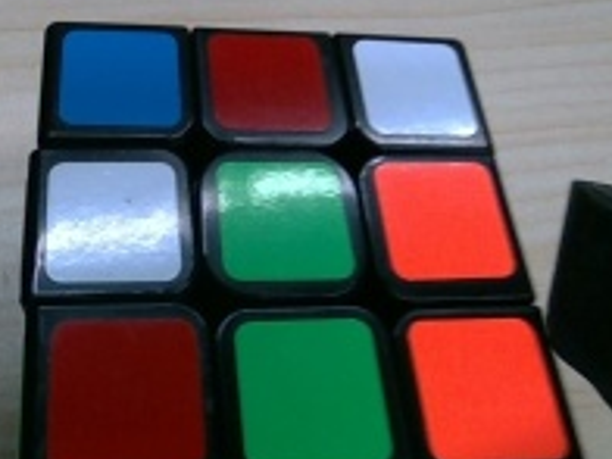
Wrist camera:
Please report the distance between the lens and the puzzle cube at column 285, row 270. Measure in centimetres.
Approximately 7.4 centimetres.
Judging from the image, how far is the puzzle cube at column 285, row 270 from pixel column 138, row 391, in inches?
It comes to 0.8 inches.
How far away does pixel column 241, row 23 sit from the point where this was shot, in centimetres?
16.0 centimetres.
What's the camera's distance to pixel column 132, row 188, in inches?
Looks like 2.9 inches.
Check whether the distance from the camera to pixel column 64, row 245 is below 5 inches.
yes
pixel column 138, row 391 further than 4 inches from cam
no
